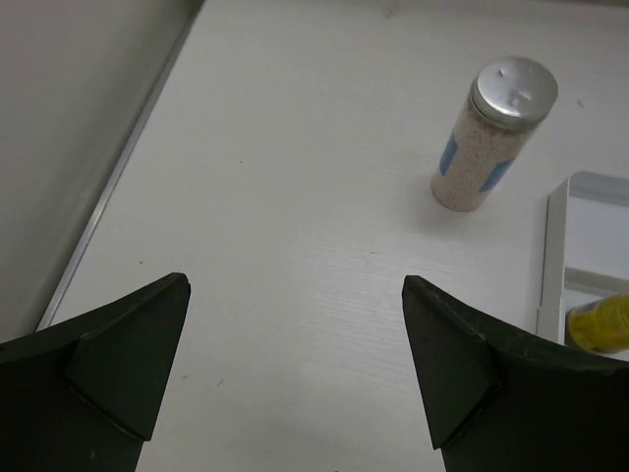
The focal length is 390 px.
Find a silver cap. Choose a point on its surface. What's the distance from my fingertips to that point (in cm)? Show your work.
Where the fingertips would meet: pixel (293, 283), depth ≈ 14.9 cm
Silver cap: pixel (514, 88), depth ≈ 27.7 cm
Ahead = object depth - fingertip depth = 27.7 - 14.9 = 12.8 cm
Right of the fingertips ≈ 15.6 cm
Down from the fingertips ≈ -12.6 cm
Straight-line distance = √(ahead² + right² + down²) = √(12.8² + 15.6² + (-12.6)²) = 23.8 cm
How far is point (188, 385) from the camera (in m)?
0.36
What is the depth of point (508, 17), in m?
0.50
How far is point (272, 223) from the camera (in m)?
0.41
